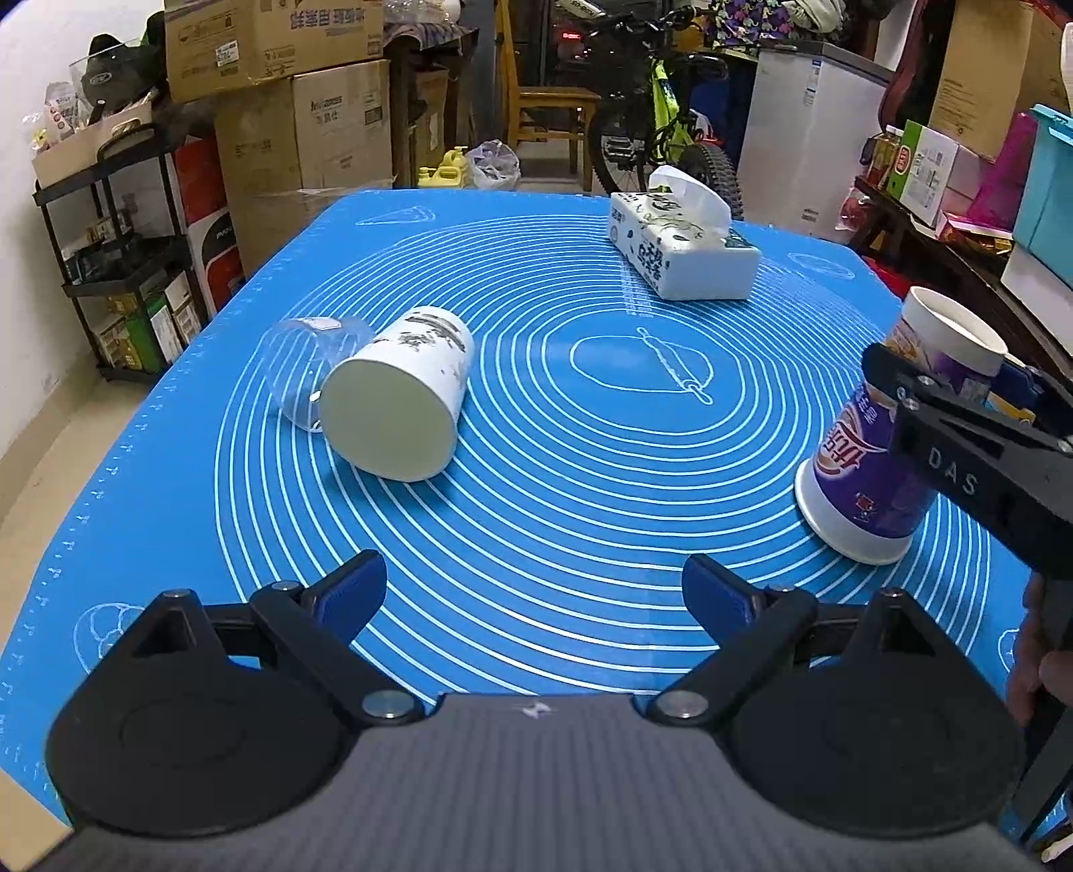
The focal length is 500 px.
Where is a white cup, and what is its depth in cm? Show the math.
Pixel: (389, 404)
Endpoints: (327, 376), (461, 402)
Span in pixels = √((461 - 327)² + (402 - 376)²) = 136 px
Actual span ≈ 6.2 cm
Depth = focal length · actual span / span in pixels = 500 · 6.2 / 136 = 22.8 cm
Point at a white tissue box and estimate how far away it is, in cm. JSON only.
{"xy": [687, 258], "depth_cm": 35.6}
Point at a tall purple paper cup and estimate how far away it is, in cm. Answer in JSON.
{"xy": [858, 495], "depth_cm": 19.8}
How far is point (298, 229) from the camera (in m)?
0.906
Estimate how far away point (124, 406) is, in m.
0.893
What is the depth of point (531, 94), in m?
1.733
